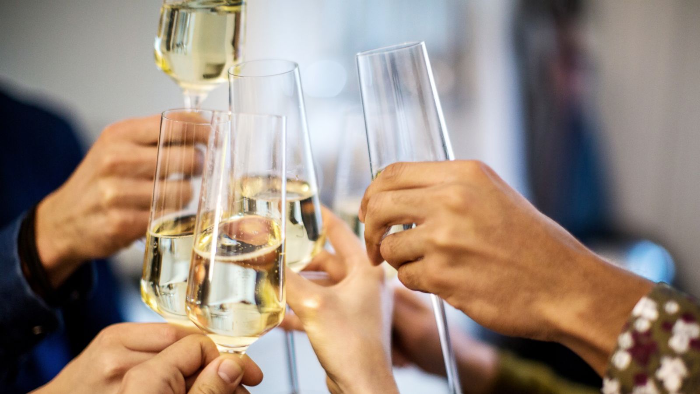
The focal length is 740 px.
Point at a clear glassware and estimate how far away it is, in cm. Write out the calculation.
Pixel: (241, 233)
Opposite edges: (230, 351), (251, 116)
Size in pixels = sqrt((251 - 230)**2 + (351 - 116)**2) = 236 px
Actual size ~ 15.5 cm
Distance = focal length * actual size / size in pixels = 740 * 15.5 / 236 = 48.6 cm
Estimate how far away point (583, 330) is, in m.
0.506
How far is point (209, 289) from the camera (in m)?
0.473
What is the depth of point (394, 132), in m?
0.522
